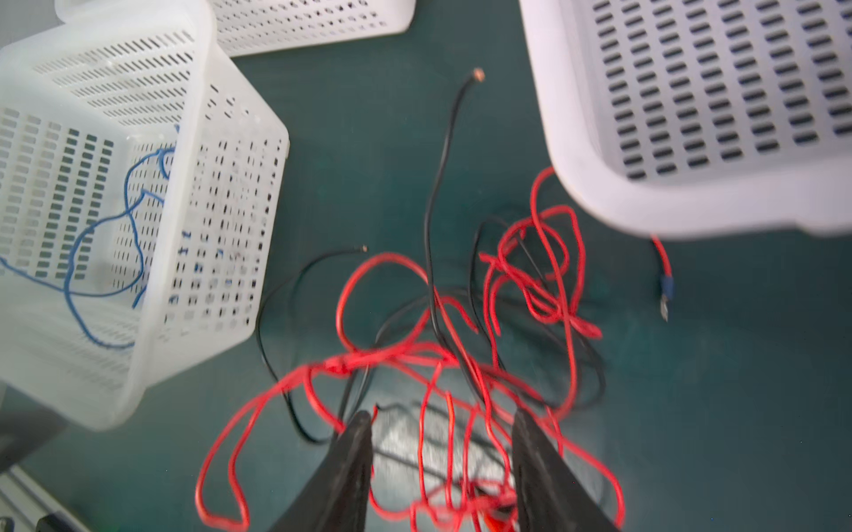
[request] Given the wrist camera frame, should the end effector be moved up or down to point directly at the white perforated plastic basket near column 258, row 25?
Options: up | down
[reply] up
[request] In the direction the gripper is pointing, how far off is the white perforated plastic basket near column 258, row 25?
Options: 30.7 in | 9.8 in | 17.3 in
[reply] 9.8 in
[request] What is the lateral distance, with direction, from the gripper tips to the white perforated plastic basket near column 258, row 25?
Options: left by 6.0 in | right by 6.0 in
[reply] left by 6.0 in
